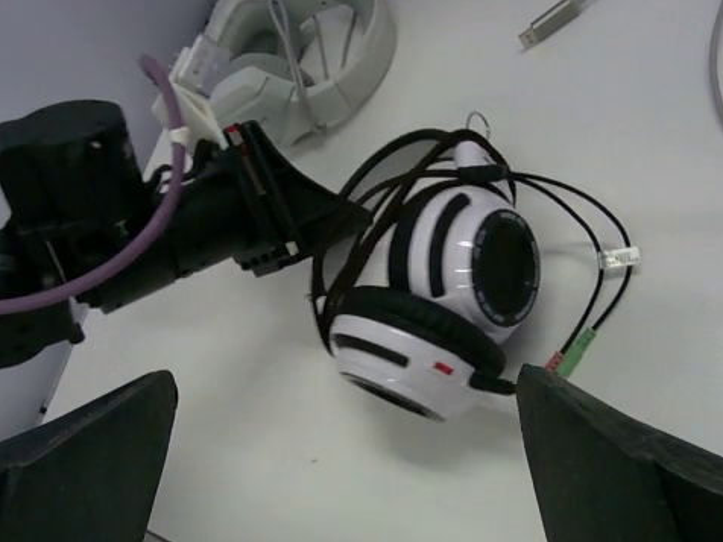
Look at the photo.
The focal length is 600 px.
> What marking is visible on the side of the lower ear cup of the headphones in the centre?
There is a small red rectangular marking on it.
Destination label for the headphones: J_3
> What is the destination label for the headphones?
J_3
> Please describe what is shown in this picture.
A black robotic gripper reaches towards a pair of headphones with a bundled cable on a pale surface, with another pair of headphones behind it.
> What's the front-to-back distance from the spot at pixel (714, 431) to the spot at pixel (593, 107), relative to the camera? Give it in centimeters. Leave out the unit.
13
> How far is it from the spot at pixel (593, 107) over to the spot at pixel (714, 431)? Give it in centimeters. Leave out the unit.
24
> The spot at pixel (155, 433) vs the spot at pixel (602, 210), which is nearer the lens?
spot at pixel (155, 433)
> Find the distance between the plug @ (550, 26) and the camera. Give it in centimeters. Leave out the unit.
48
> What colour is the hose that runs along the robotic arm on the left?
The hose is purple.
